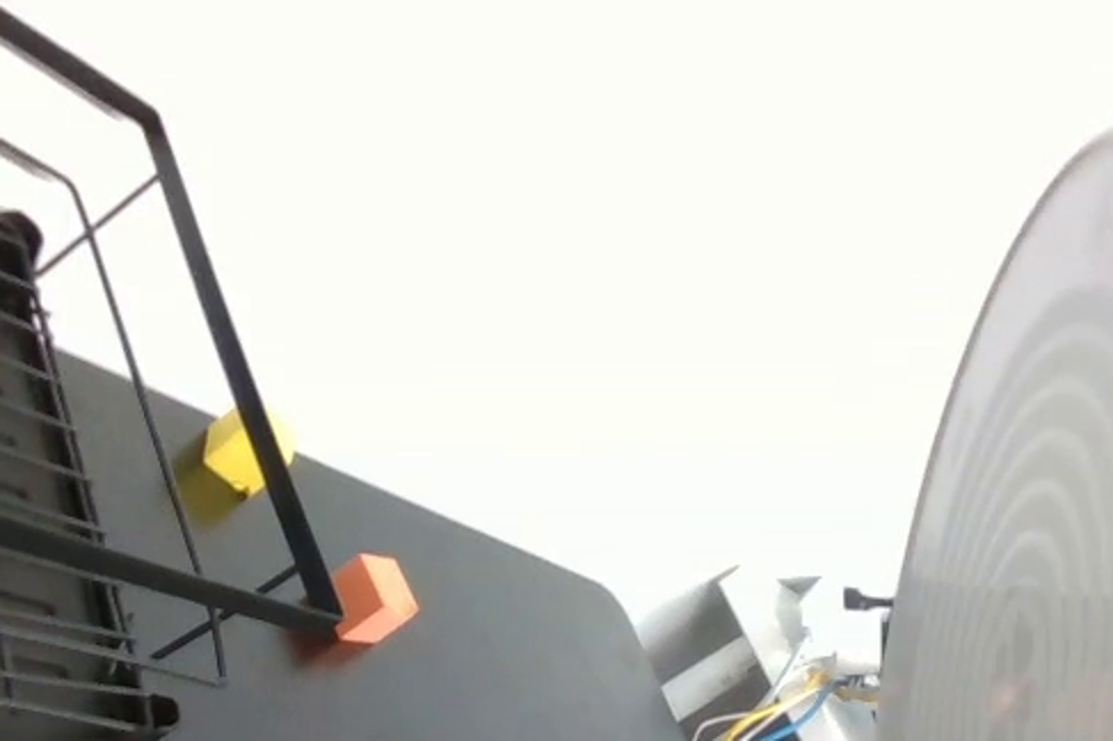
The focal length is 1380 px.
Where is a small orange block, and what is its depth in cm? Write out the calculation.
Pixel: (373, 598)
Endpoints: (374, 553), (378, 640)
Apparent span = √((378 - 374)² + (640 - 553)²) = 87 px
Actual span ≈ 5.1 cm
Distance from the camera = focal length × actual span / apparent span = 1380 × 5.1 / 87 = 80.9 cm
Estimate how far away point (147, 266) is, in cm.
74.4
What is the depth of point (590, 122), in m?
0.768
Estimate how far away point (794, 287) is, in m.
0.936
